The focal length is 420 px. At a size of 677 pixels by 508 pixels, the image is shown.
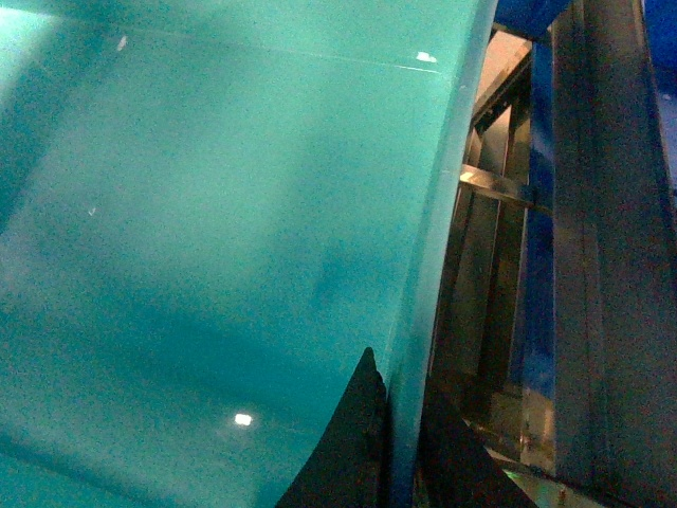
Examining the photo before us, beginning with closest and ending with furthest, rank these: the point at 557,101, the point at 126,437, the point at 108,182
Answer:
the point at 126,437 → the point at 108,182 → the point at 557,101

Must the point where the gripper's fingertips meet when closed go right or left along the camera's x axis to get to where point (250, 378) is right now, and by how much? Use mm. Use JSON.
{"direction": "left", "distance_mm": 47}

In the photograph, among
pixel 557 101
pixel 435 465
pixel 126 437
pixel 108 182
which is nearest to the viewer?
pixel 435 465

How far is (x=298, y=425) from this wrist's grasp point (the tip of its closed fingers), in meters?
0.075

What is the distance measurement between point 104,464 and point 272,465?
6.4 centimetres

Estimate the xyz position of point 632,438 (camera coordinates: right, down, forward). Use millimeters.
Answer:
(163, 100, 240)

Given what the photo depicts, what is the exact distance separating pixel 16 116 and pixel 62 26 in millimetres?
58

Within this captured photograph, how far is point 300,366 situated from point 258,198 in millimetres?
77

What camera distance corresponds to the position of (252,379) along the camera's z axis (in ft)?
0.546

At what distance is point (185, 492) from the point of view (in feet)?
0.503

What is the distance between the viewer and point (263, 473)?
0.510ft

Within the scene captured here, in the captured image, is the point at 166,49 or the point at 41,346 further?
the point at 166,49

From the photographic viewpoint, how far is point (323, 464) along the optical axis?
66 mm

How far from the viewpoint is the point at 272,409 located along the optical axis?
0.162 metres

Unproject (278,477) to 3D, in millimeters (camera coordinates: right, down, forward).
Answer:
(-25, 79, 155)

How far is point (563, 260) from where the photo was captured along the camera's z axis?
0.304 meters

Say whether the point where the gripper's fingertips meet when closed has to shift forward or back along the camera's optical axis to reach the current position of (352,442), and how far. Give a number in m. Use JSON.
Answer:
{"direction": "back", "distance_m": 0.032}

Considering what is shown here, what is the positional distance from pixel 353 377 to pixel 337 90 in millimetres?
157

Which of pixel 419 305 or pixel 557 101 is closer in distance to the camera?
pixel 419 305

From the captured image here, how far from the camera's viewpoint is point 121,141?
0.206 metres

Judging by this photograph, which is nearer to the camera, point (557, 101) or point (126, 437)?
point (126, 437)

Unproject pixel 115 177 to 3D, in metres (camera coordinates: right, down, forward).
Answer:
(-0.109, -0.041, 0.200)

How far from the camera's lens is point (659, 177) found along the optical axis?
31.7 centimetres

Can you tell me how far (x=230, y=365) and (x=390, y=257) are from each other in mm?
78

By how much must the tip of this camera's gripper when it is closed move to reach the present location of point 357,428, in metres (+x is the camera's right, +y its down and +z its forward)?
(-0.007, 0.005, -0.029)

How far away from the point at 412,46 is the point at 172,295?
15.5cm

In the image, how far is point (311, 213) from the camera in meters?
0.186
